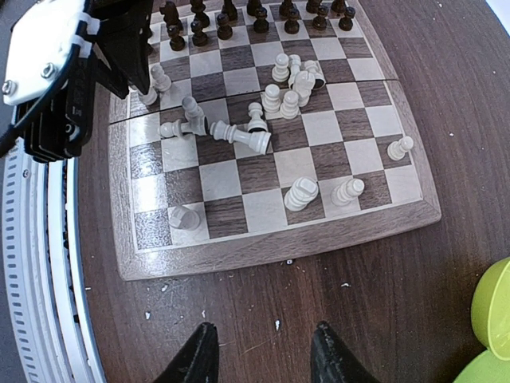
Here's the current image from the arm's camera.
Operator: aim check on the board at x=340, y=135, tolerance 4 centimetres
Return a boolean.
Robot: False
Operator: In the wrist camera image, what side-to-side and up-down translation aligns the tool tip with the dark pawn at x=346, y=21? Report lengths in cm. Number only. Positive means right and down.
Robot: (8.9, -15.3)
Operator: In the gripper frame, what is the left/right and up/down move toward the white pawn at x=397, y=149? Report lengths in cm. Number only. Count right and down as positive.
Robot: (11.4, -3.5)
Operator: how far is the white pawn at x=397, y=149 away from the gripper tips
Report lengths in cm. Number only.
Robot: 18.5
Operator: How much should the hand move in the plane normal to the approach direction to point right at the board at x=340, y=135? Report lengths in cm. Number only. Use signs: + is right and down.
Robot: (6.7, -4.1)
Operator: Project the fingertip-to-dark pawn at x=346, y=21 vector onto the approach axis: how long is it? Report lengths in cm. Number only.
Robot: 22.7
